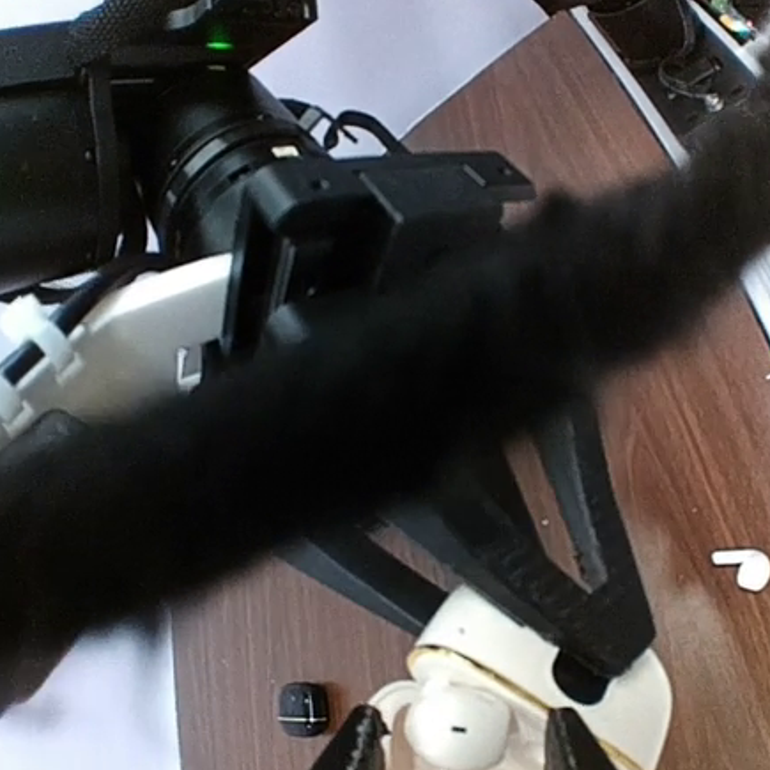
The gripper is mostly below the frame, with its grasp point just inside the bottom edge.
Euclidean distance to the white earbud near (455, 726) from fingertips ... 2 millimetres
